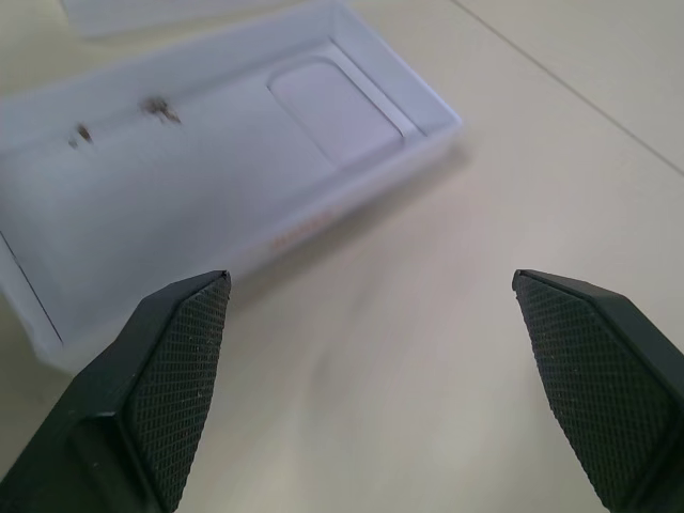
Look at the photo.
<question>Compute the norm of the vector from the point at [145, 494] to the point at [393, 162]. [inches] Just the number.</question>
<answer>6.4</answer>
<question>Compute the norm of the vector from the point at [415, 158] to the point at [150, 166]. [inches] Just the number.</question>
<answer>4.8</answer>
<question>Compute the norm of the vector from the point at [321, 152] to the point at [419, 241]. [inches] Just the number.</question>
<answer>2.6</answer>
<question>What's nearer the camera in this picture, the point at [419, 241] or the point at [145, 494]?</question>
<answer>point at [145, 494]</answer>
